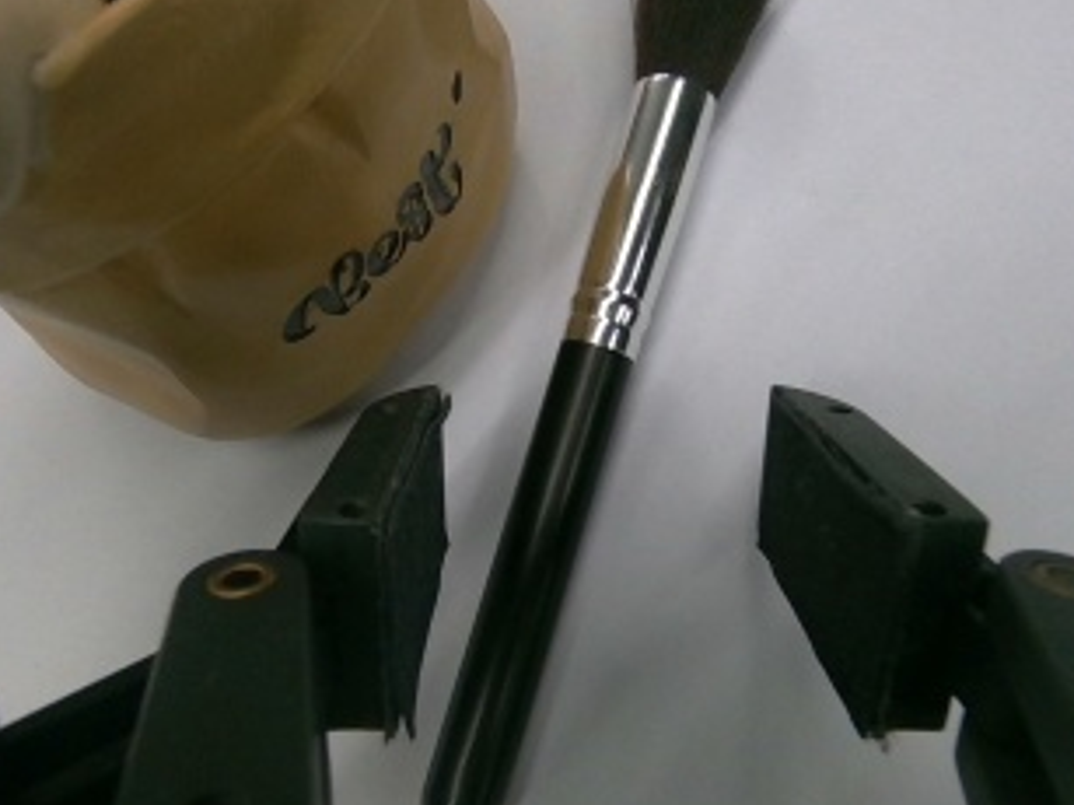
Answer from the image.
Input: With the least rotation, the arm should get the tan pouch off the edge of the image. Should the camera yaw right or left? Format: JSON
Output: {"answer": "right"}
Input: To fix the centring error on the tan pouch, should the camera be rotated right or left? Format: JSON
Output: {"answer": "left"}
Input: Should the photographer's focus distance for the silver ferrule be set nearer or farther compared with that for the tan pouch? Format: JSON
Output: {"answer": "farther"}
